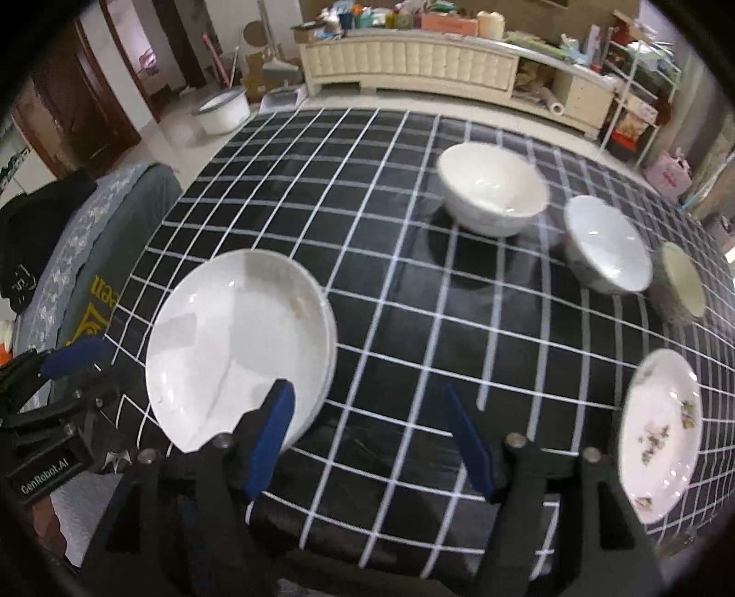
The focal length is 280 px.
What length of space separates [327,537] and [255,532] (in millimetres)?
64

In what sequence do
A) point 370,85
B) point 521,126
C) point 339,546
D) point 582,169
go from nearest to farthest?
1. point 339,546
2. point 582,169
3. point 521,126
4. point 370,85

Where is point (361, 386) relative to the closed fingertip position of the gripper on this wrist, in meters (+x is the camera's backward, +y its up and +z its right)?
(-0.087, -0.023, -0.007)

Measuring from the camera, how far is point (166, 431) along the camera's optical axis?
169 millimetres

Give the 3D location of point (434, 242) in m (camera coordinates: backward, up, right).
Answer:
(-0.265, 0.068, 0.065)

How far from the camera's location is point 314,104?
1230mm

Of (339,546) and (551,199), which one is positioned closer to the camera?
(339,546)

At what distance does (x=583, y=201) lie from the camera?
21.4 cm

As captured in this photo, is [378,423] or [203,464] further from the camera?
[378,423]

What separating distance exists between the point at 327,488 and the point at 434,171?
35.1 cm

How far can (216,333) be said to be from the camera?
8.95 inches

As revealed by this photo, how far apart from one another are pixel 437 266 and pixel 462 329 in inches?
2.52

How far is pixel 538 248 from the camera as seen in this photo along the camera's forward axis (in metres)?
0.25

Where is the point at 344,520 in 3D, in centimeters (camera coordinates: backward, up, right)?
(-17.2, -16.0, -1.8)

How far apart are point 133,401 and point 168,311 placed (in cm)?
12.5

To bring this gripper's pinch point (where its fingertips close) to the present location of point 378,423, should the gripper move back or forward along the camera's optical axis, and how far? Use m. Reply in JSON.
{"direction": "forward", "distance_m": 0.075}

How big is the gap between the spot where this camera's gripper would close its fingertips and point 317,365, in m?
0.08

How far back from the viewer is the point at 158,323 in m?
0.21

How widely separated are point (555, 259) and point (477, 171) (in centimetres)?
12.6

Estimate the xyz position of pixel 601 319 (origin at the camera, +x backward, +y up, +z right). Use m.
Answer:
(-0.216, -0.008, 0.240)

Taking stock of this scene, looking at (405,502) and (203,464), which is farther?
(405,502)

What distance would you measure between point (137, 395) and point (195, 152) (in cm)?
159.7

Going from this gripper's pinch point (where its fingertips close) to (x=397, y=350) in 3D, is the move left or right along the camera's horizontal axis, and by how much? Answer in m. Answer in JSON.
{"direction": "right", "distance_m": 0.022}

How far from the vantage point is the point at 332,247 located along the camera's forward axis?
0.27 metres

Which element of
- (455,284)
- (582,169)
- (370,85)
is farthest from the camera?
(370,85)

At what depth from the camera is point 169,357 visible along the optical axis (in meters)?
0.21

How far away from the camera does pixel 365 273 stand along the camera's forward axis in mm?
257
